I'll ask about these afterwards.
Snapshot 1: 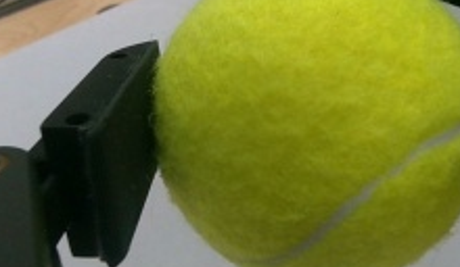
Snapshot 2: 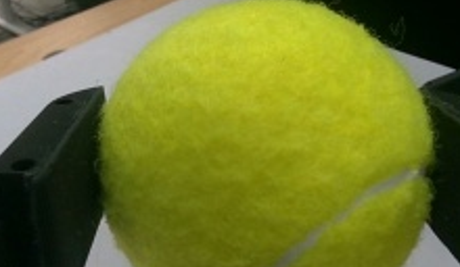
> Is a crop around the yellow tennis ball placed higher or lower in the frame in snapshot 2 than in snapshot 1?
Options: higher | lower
lower
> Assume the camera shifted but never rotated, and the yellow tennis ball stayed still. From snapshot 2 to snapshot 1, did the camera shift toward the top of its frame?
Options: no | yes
no
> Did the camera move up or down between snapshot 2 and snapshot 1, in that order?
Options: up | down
down
